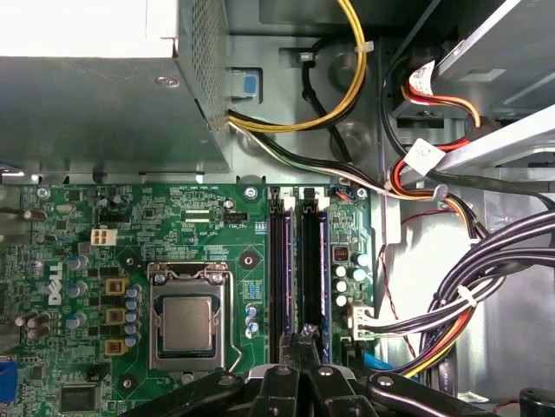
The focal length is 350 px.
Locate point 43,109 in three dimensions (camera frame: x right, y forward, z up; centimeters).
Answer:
(-7.9, 11.6, 3.6)

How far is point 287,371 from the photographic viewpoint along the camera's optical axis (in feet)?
0.34

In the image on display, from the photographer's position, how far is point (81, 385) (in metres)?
0.21

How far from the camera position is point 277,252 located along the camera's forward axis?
219mm

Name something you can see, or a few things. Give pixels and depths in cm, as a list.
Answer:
- processor [186, 323]: 21.0 cm
- grey power supply box [103, 104]: 11.3 cm

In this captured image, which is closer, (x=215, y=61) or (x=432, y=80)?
(x=215, y=61)

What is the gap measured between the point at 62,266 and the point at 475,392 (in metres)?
0.29

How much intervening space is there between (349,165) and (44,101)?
16.7 cm

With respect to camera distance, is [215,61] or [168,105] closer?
[168,105]

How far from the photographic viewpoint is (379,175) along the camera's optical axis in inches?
9.35

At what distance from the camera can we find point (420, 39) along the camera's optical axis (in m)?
0.19

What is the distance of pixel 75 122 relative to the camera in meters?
0.13

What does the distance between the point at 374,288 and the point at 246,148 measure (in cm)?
12.9

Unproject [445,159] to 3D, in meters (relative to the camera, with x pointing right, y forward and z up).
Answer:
(0.077, 0.156, 0.025)

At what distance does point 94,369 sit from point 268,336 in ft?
0.36

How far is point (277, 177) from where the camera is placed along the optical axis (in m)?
0.24

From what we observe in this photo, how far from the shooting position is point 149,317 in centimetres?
21.1

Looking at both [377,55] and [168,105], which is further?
[377,55]
